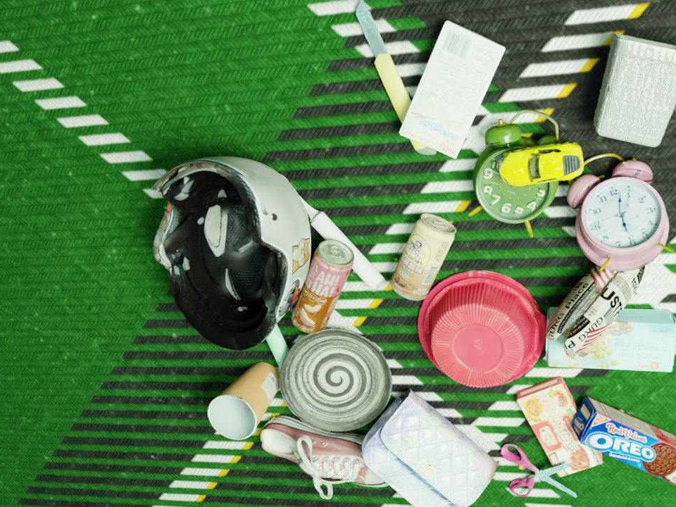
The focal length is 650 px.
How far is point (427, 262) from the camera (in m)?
0.892
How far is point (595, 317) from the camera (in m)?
0.827
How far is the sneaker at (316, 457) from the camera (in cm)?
105.4
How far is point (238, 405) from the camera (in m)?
0.980
